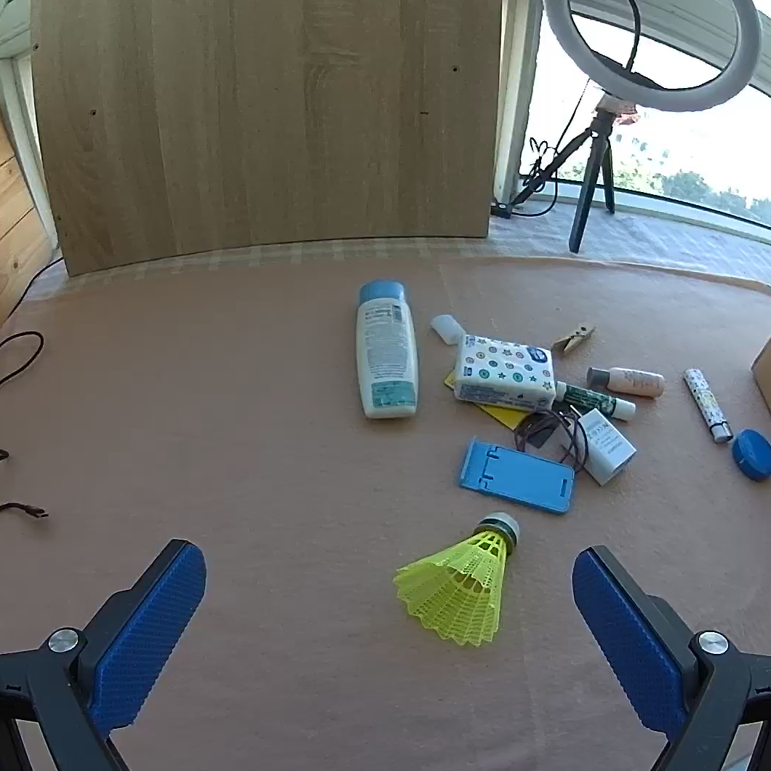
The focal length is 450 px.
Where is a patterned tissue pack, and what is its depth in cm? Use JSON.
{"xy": [505, 370], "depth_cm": 32.3}
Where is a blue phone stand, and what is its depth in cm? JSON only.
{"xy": [516, 476], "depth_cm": 29.4}
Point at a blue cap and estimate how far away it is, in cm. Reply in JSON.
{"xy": [754, 455], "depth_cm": 29.7}
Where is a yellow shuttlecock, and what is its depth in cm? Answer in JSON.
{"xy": [457, 588], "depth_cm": 21.2}
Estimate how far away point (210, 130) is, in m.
0.392
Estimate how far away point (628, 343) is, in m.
0.395
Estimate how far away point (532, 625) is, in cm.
23.4
